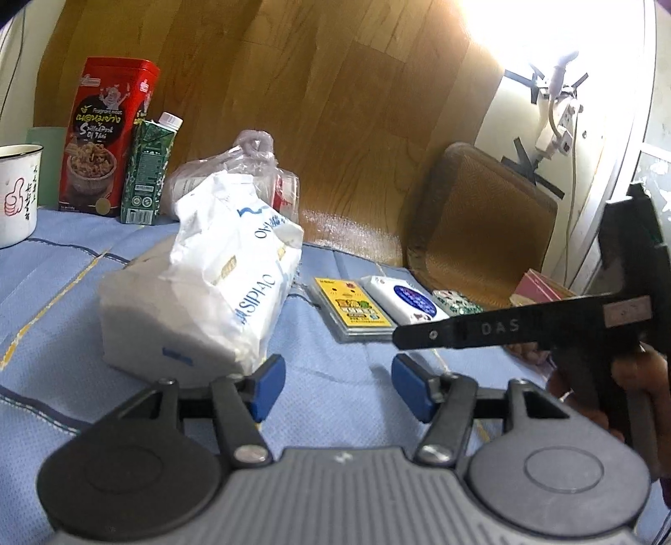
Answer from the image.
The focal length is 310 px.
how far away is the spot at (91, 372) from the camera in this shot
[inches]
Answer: 4.8
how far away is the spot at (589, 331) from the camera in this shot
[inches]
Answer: 4.9
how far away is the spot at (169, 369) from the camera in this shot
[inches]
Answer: 5.1
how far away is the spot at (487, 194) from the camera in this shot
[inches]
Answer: 19.6
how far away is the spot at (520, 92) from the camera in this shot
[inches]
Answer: 17.2
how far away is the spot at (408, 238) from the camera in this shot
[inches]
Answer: 20.4
